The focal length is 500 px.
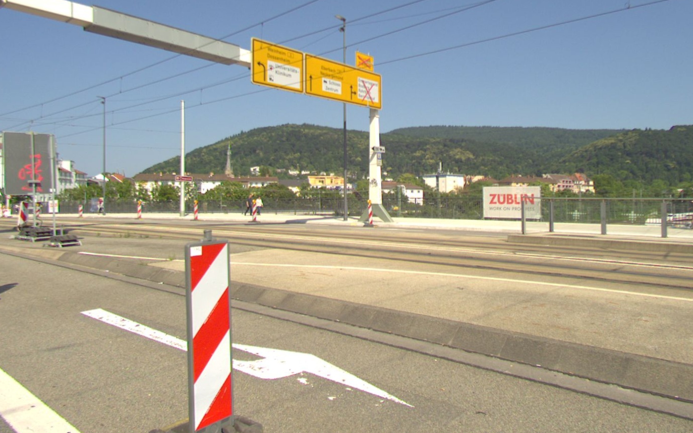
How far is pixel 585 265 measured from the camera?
28.7 ft

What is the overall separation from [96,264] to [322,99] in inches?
663

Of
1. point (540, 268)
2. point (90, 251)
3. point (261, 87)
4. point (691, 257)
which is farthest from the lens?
point (261, 87)

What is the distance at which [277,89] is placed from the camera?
2325cm

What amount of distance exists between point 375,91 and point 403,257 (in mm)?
19804

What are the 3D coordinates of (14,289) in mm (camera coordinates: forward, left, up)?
(8183, 5213, -1108)

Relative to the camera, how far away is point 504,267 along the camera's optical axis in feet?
28.1

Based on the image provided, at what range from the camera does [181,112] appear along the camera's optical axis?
4324 centimetres

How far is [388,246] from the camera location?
12.3 meters

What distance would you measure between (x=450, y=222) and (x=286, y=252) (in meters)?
19.4

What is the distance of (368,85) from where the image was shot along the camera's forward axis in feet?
92.2

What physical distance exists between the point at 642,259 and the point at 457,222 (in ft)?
65.1

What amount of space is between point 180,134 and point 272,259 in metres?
36.3

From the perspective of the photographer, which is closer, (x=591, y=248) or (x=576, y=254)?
(x=576, y=254)

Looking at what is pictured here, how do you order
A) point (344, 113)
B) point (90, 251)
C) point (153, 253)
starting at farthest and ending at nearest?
point (344, 113) > point (90, 251) > point (153, 253)

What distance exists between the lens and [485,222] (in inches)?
1151

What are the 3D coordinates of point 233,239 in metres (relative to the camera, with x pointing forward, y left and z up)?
(15.22, 3.37, -0.65)

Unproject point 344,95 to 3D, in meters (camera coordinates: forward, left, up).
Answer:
(26.55, 0.11, 6.32)

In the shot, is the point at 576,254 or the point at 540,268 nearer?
the point at 540,268

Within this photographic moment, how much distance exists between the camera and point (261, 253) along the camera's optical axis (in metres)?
11.3

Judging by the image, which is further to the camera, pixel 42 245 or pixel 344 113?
pixel 344 113

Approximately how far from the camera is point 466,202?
2988cm

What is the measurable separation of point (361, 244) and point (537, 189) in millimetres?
17168
